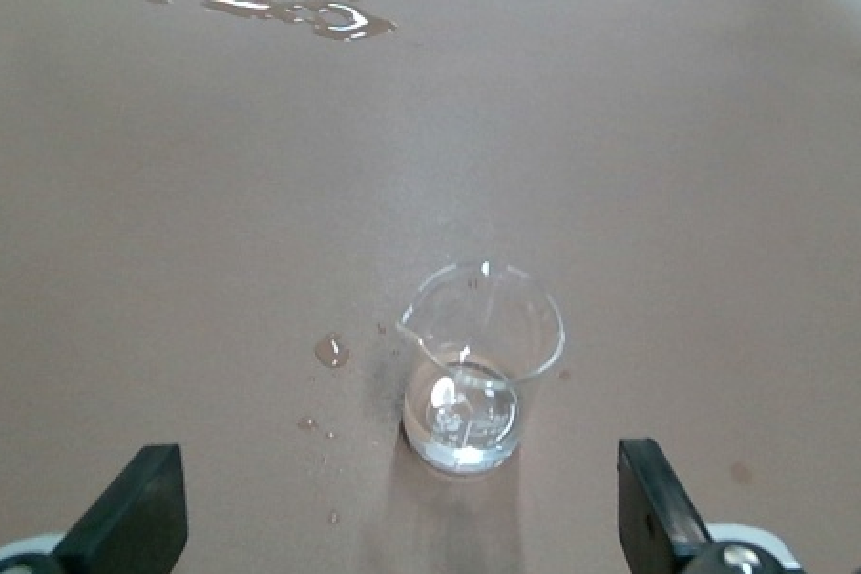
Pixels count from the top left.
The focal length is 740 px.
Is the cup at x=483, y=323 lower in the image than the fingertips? No.
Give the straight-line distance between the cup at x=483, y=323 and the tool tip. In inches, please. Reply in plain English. Close to 6.0 inches.
